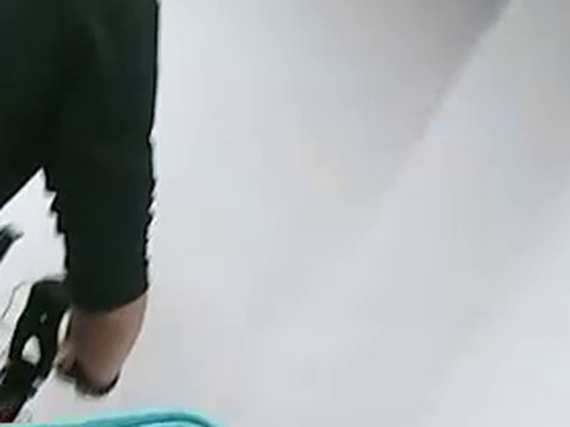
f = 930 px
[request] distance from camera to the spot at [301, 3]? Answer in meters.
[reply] about 1.945 m
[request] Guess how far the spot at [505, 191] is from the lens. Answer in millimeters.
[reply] about 1585 mm
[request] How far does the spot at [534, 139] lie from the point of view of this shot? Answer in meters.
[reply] about 1.613 m
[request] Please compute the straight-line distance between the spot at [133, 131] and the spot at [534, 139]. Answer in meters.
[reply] about 0.981 m
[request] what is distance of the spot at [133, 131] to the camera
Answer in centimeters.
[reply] about 80.9 cm
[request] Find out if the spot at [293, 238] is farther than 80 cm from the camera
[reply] yes
